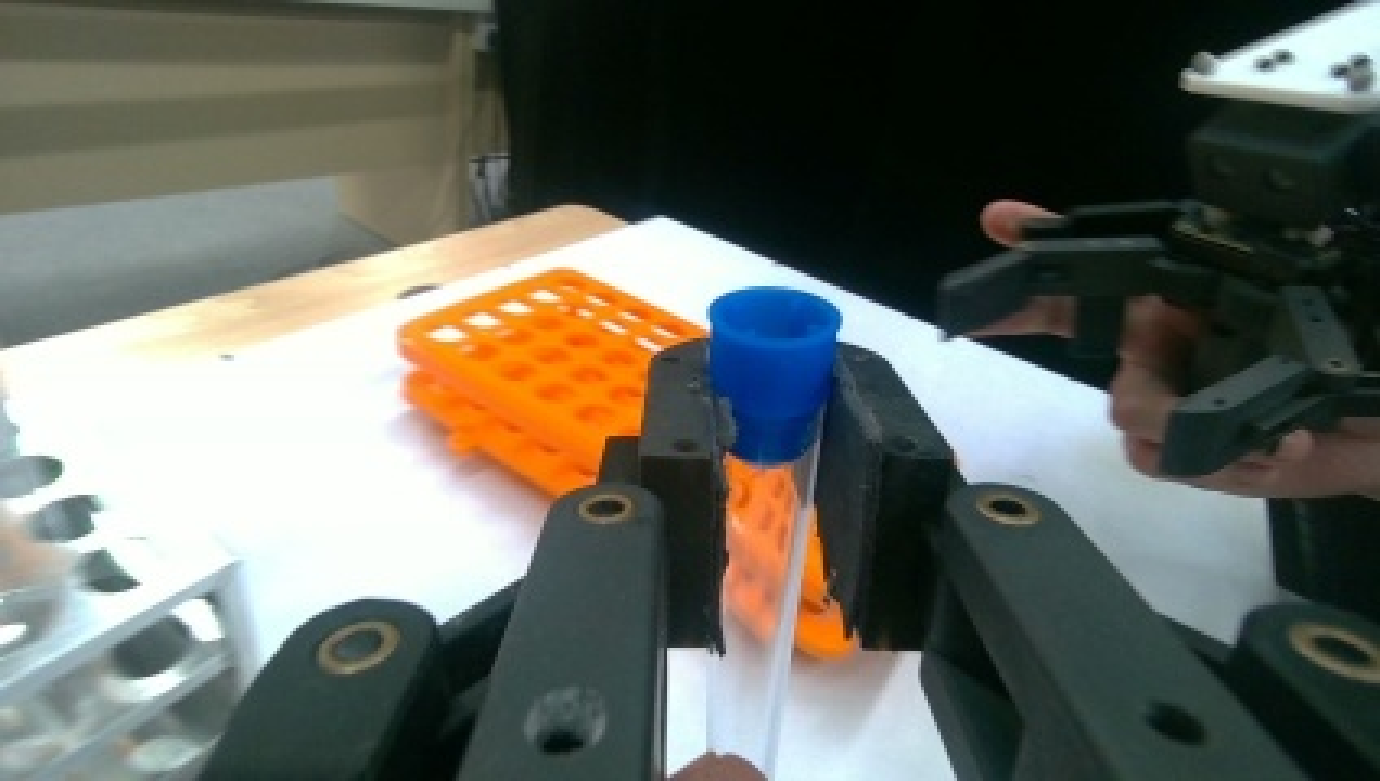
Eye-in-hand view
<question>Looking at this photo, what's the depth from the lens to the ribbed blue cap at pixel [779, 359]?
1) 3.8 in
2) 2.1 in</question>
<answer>1) 3.8 in</answer>
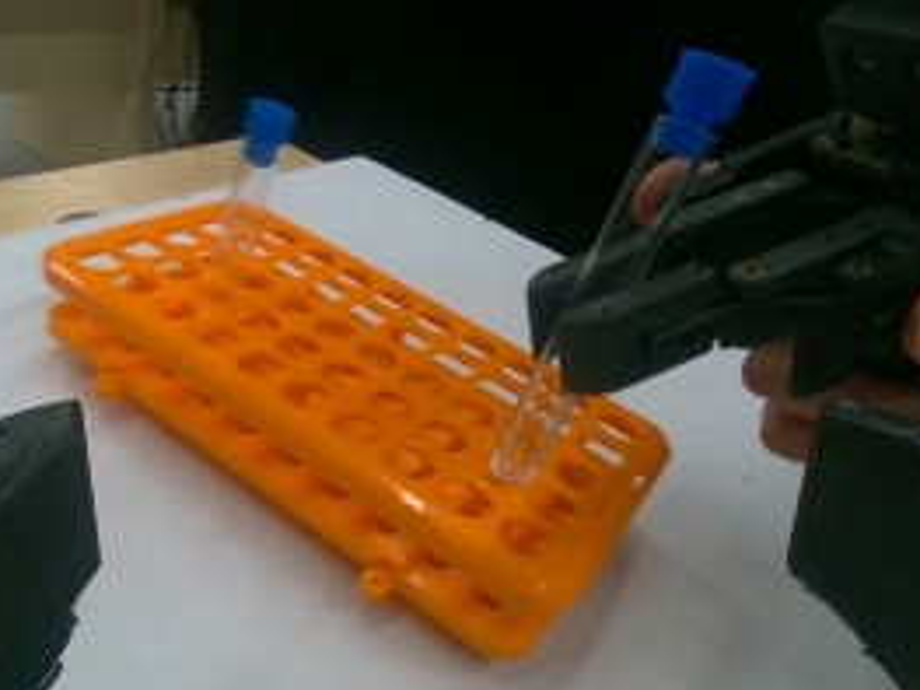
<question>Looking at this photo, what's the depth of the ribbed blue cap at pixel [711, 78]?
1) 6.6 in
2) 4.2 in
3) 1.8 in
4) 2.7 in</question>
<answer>1) 6.6 in</answer>
